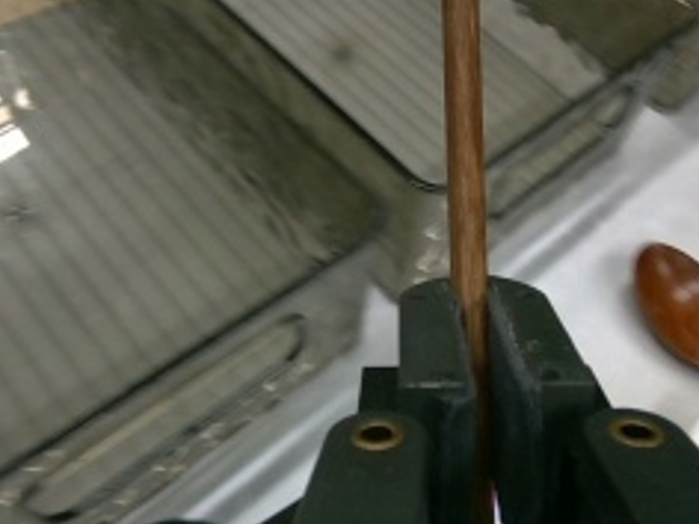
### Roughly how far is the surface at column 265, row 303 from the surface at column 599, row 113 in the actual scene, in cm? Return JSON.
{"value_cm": 15.4}

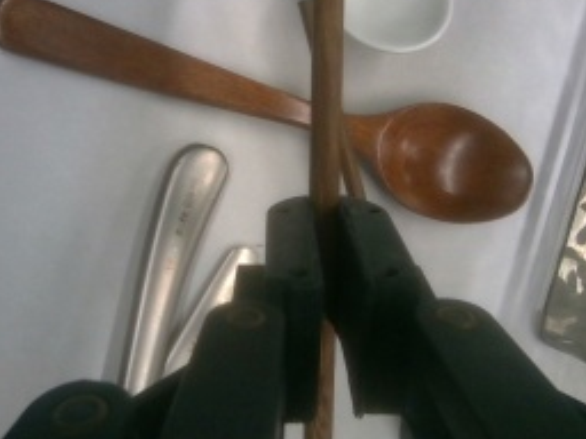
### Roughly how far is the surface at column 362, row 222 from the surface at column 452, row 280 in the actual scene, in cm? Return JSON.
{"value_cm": 13.3}

